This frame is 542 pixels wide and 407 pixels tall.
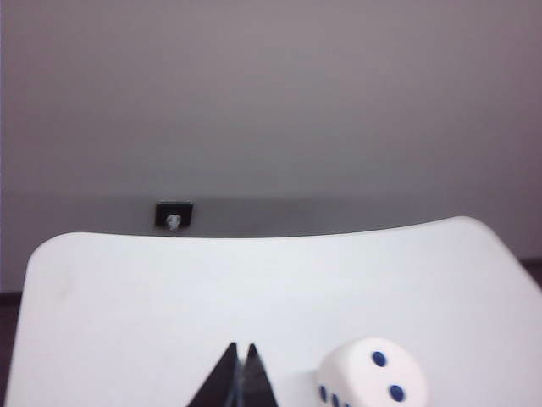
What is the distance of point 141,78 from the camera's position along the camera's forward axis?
695 millimetres

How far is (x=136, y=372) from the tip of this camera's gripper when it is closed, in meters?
0.338

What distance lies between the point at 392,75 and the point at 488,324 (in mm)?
525

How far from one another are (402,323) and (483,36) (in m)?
0.646

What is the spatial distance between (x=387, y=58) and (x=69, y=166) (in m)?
0.687

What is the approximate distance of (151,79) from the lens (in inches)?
27.56

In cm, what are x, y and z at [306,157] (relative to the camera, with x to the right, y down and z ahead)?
(6.8, -11.5, 93.0)

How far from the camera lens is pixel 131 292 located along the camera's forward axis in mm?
441

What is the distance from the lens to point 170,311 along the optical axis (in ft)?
1.430

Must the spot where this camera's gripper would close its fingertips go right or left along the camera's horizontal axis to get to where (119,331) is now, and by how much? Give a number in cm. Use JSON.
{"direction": "left", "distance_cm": 15.7}

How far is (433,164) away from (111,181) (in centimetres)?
82.5

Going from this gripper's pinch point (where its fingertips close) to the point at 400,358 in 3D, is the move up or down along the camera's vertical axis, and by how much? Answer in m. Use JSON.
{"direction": "down", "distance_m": 0.109}

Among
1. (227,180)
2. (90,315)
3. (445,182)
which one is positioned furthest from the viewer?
(445,182)

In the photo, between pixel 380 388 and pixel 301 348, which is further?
pixel 301 348

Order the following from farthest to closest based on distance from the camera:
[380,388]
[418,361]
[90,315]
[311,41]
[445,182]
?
[445,182]
[311,41]
[418,361]
[90,315]
[380,388]

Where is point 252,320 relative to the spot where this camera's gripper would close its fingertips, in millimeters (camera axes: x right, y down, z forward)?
(-21, 99, 357)

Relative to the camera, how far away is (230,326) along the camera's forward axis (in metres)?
0.439

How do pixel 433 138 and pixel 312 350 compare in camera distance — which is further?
pixel 433 138

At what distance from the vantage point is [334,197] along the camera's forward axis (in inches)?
41.71

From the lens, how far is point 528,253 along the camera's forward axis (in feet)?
5.449

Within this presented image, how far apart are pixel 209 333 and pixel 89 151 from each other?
1.732 ft

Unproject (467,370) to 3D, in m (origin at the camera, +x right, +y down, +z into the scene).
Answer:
(0.231, 0.203, 0.472)

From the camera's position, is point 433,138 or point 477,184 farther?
point 477,184

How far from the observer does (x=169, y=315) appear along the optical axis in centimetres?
43.1

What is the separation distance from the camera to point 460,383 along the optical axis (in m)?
0.457

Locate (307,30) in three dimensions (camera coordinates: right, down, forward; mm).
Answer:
(54, -317, 705)

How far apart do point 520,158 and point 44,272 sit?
4.027 feet
